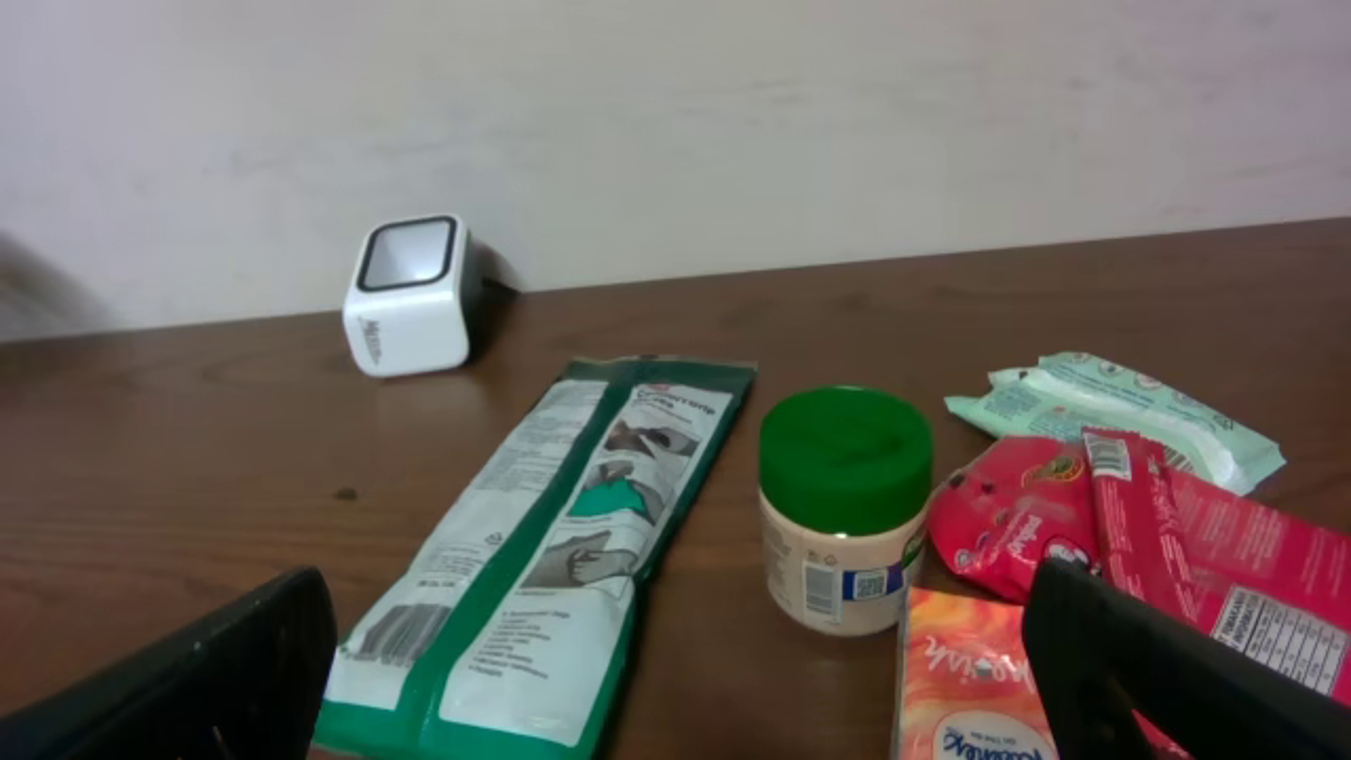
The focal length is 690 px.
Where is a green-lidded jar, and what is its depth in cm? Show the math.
Location: (847, 440)
Endpoints: (846, 387), (846, 634)
Size in pixels = 634 - 387 = 247 px
Physical size ≈ 9.9 cm
Distance = focal length * physical size / size in pixels = 690 * 9.9 / 247 = 27.7 cm
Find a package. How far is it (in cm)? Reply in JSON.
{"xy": [1077, 391], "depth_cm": 35.7}
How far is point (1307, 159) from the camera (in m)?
0.554
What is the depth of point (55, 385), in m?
0.599
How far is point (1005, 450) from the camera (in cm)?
33.2
